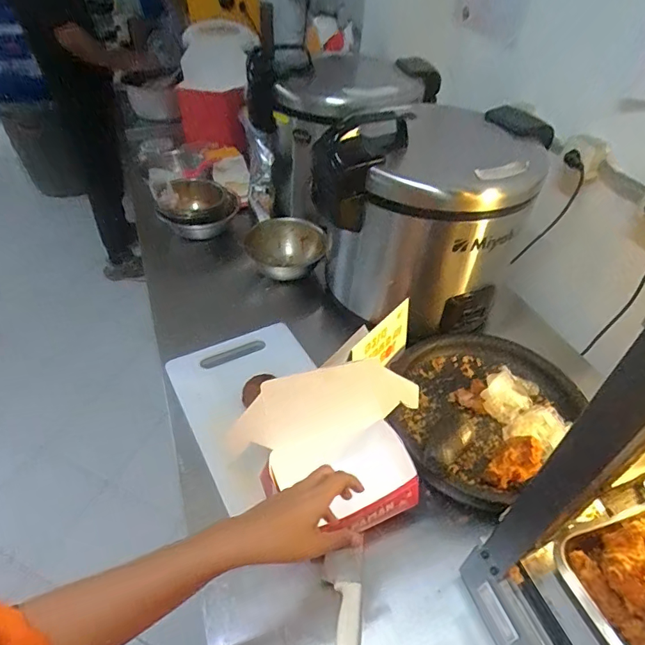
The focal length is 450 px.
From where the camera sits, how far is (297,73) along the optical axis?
98.4 cm

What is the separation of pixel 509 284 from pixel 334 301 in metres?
0.458

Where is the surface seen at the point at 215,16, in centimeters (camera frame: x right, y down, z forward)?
(-32.4, -92.4, 136.4)

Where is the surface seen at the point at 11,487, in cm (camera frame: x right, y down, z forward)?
(-100.4, 53.4, 145.8)

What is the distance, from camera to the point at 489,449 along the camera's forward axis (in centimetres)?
69.5

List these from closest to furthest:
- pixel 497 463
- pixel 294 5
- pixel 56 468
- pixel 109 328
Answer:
pixel 497 463 → pixel 56 468 → pixel 294 5 → pixel 109 328

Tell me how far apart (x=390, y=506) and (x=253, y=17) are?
1.484 meters

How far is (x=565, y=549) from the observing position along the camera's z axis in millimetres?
496

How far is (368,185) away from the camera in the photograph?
0.707 metres

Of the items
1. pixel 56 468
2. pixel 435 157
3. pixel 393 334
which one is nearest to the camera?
pixel 393 334

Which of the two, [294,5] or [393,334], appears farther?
[294,5]

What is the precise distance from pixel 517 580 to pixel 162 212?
1.094 meters

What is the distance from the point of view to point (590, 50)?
87.7cm

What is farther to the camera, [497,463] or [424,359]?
[424,359]

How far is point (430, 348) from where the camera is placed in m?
0.815

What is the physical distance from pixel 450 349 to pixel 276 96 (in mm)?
669

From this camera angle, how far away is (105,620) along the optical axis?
1.237 ft

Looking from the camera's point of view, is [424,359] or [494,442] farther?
[424,359]

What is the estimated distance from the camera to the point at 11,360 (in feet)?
5.529

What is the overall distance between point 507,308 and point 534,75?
535 millimetres

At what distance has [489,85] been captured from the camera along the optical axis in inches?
43.13

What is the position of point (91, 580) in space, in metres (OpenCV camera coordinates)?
(-0.196, 0.219, 0.383)

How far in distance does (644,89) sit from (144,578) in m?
1.039
